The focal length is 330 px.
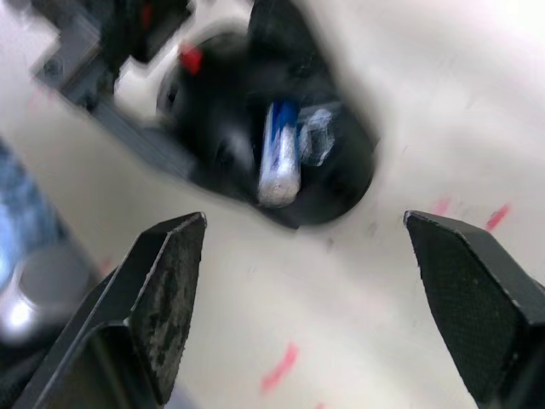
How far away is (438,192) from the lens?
5.16 inches

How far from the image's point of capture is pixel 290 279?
142 mm

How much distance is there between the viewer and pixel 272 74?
0.128m

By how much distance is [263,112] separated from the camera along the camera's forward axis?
0.127 metres

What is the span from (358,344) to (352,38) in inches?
5.21

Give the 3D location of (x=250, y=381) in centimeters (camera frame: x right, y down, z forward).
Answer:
(-0.8, 7.4, 13.9)

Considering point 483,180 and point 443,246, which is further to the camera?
point 483,180

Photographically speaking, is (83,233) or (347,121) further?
(83,233)

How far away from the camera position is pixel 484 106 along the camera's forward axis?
131mm

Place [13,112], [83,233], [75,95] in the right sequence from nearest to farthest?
[75,95], [83,233], [13,112]

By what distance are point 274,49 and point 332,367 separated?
4.99 inches

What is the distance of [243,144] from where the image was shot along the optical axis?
0.125 meters

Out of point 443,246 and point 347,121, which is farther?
point 347,121

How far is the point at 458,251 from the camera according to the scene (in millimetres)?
74

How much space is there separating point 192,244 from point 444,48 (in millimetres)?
131

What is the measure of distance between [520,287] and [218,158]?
99 mm

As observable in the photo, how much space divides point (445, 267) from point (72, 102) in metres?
0.125

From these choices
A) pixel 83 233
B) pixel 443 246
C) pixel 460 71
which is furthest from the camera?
pixel 83 233

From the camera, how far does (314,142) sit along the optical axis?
0.122m

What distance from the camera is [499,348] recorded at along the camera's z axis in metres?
0.061

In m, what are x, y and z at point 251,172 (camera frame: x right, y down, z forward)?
(-0.007, -0.012, 0.124)

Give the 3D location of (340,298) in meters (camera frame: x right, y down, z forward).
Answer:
(0.028, 0.038, 0.134)

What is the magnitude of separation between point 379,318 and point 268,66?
0.346 feet
